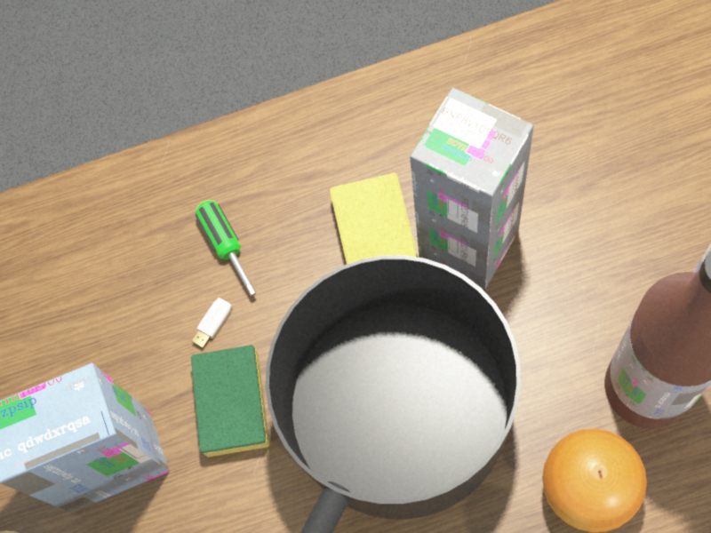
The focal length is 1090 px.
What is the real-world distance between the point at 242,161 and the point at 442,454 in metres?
0.343

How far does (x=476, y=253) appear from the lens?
3.016 feet

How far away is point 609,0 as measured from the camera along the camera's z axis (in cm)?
108.5

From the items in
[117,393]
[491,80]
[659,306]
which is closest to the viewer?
[659,306]

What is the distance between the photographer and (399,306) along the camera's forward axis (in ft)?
3.246

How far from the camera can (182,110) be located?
1.788 m

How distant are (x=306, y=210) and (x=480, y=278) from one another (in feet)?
0.595

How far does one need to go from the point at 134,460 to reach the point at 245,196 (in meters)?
0.285

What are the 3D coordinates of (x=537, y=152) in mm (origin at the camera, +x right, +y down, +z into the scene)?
(172, -108, 1035)

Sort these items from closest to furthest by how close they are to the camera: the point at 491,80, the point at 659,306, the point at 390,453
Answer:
the point at 659,306 < the point at 390,453 < the point at 491,80

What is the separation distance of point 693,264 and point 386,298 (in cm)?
27.9

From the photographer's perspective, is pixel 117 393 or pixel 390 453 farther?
pixel 390 453

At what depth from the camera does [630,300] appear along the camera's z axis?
97.7 cm

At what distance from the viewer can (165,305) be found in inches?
39.91

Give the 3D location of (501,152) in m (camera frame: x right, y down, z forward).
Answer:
(0.108, -0.084, 0.807)

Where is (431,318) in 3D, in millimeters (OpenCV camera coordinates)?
(68, 47, 983)

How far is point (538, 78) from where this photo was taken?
3.484 feet

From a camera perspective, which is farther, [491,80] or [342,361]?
[491,80]

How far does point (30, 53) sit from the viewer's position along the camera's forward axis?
1852 millimetres

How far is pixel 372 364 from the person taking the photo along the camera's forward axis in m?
0.973

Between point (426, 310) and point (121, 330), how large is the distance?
0.924 ft

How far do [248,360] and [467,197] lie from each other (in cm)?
26.4
